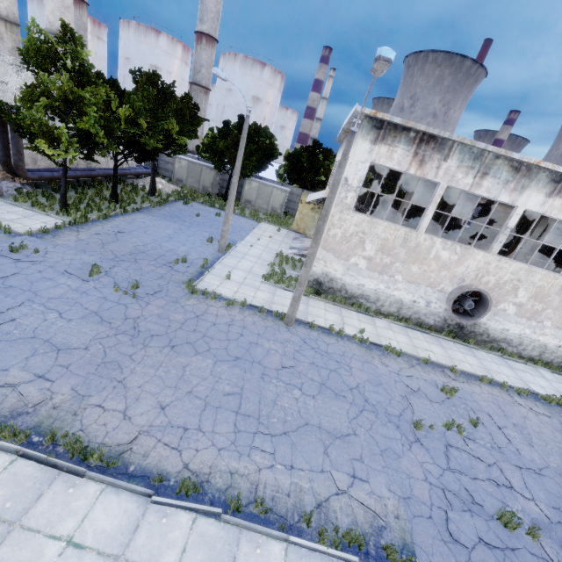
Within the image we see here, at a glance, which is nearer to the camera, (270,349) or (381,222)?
(270,349)

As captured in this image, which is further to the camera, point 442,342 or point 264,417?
point 442,342

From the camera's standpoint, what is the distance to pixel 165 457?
6777 millimetres

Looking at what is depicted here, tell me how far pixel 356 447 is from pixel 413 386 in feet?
15.3

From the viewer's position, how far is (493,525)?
7.45 metres

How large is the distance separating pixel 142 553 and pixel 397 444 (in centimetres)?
731

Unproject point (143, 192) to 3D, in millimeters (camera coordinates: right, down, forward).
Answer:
(-13793, -8858, 28203)

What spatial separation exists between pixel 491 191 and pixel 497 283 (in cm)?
517

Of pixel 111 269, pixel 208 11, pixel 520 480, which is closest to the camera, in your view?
pixel 520 480

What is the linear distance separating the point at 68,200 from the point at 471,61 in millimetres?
104267

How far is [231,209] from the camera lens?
18297 millimetres

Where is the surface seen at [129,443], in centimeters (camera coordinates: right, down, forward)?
(-365, 392, 677)

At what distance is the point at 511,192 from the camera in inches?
554

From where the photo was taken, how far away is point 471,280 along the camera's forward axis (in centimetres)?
1598

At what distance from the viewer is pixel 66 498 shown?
5598 mm

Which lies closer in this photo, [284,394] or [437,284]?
[284,394]

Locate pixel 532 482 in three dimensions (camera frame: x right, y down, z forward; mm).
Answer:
(8093, 6483, 9039)

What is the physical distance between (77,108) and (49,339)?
1335 centimetres

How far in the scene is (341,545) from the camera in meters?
5.95

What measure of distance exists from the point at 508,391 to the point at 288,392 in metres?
11.4

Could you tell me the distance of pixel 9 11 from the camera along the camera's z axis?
32031 millimetres

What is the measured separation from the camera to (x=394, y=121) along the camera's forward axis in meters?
13.2

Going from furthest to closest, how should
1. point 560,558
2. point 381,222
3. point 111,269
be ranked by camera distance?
point 381,222 > point 111,269 > point 560,558
